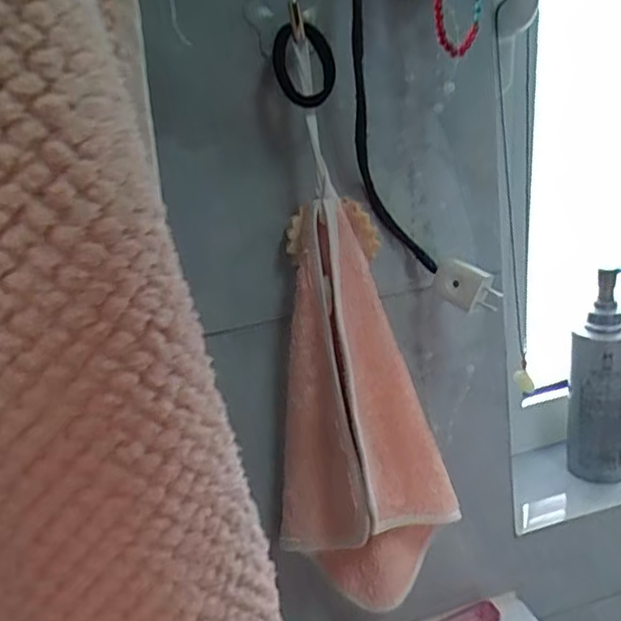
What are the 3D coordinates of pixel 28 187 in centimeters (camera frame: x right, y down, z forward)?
(-5.7, -2.5, 13.0)

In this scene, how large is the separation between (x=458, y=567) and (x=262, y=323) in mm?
328

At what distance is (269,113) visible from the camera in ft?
1.71

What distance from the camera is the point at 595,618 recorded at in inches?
27.96

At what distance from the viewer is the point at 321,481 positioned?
521 mm

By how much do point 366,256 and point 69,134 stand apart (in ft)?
1.23

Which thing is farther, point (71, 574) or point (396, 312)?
point (396, 312)

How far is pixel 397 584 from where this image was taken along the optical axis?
575mm

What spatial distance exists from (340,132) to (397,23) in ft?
0.29

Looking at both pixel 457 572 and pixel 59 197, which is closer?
pixel 59 197

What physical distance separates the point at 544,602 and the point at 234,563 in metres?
0.63

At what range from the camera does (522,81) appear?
576 millimetres

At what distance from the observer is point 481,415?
2.027 feet

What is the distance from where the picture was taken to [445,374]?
1.915ft

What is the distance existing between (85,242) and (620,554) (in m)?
0.74

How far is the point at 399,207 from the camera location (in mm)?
534

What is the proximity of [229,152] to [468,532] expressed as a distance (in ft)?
1.41

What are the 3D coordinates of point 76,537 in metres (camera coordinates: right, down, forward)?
(-0.055, 0.053, 0.150)

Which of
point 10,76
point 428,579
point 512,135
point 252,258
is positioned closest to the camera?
point 10,76

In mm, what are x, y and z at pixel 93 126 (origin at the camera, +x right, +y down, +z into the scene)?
(-46, -39, 137)

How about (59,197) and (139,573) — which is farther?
(139,573)

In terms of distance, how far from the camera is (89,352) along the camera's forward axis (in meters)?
0.14

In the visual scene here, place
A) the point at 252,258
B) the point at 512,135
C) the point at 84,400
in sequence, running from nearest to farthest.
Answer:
the point at 84,400 < the point at 252,258 < the point at 512,135
